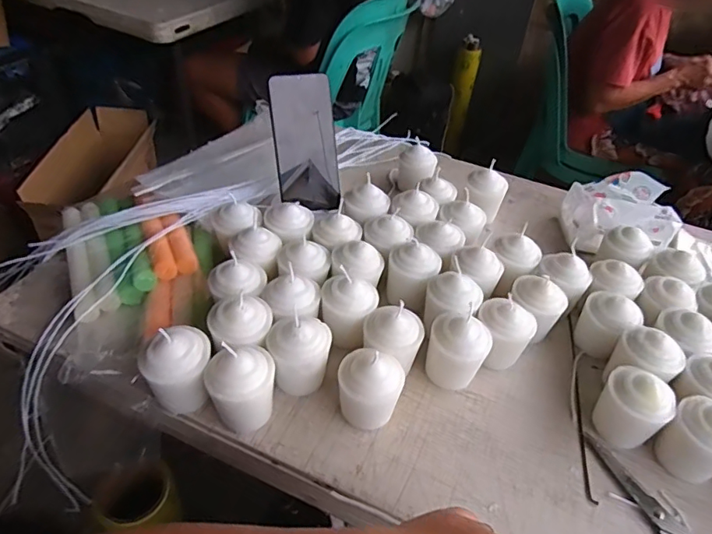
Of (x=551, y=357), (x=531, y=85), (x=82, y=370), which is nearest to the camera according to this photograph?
(x=82, y=370)

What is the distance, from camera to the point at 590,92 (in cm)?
136.5

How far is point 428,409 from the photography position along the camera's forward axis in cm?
47.7

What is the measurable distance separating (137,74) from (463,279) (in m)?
1.391

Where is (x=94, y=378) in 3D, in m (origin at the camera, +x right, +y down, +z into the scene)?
(-0.239, 0.102, 0.458)

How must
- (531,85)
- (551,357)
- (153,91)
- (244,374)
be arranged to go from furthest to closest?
(531,85)
(153,91)
(551,357)
(244,374)

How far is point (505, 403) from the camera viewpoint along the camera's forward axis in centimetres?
49.0

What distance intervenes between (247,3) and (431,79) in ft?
2.479

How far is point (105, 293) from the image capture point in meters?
0.522

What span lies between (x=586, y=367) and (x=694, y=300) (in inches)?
5.56

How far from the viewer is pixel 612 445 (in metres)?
0.461

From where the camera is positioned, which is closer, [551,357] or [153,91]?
[551,357]

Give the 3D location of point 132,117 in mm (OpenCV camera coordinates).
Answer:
(-710, -477, 1597)

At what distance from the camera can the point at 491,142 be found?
225.9 cm

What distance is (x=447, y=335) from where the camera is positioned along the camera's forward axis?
0.467 m

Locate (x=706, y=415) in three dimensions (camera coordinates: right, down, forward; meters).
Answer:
(0.296, 0.125, 0.421)

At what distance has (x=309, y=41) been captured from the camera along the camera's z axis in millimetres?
1230

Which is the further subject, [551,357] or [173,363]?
[551,357]

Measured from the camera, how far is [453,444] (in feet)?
1.484

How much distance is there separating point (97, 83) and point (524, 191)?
1.334m

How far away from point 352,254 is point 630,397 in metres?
0.294

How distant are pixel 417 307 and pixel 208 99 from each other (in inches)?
51.76

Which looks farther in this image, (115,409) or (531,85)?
(531,85)
